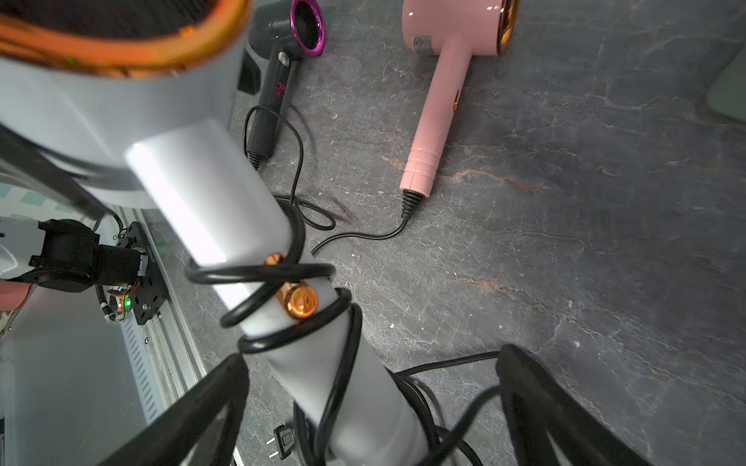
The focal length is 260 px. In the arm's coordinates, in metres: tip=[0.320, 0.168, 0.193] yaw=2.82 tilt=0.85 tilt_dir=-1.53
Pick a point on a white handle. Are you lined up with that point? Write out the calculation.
White handle: at (227, 210)
Spot straight below the gripper: (368, 374)
Error right in the image ≈ -0.033 m
Error up in the image ≈ 0.049 m
Image right, in the arm's axes = (cos(yaw), sin(yaw)) = (cos(2.82), sin(2.82)) = (-0.949, 0.316)
Image up, in the arm's axes = (-sin(yaw), cos(yaw)) = (-0.316, -0.949)
Move = error right × image right + error up × image up = -0.033 × (-0.949, 0.316) + 0.049 × (-0.316, -0.949) = (0.016, -0.057) m
Goal = tip + move = (0.320, 0.168) + (0.016, -0.057) = (0.336, 0.111) m
Distance to move = √(0.016² + (-0.057)²) = 0.059 m
Lined up (within 0.02 m)? 0.059 ≥ 0.02, so no
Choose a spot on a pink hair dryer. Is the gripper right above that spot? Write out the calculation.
Pink hair dryer: at (440, 89)
Spot straight below the gripper: (368, 374)
Error right in the image ≈ 0.027 m
Error up in the image ≈ 0.237 m
Image right, in the arm's axes = (cos(yaw), sin(yaw)) = (cos(2.82), sin(2.82)) = (-0.949, 0.316)
Image up, in the arm's axes = (-sin(yaw), cos(yaw)) = (-0.316, -0.949)
Move = error right × image right + error up × image up = 0.027 × (-0.949, 0.316) + 0.237 × (-0.316, -0.949) = (-0.101, -0.216) m
Goal = tip + move = (0.320, 0.168) + (-0.101, -0.216) = (0.219, -0.048) m
Distance to move = √((-0.101)² + (-0.216)²) = 0.238 m
Lined up (within 0.02 m)? 0.238 ≥ 0.02, so no
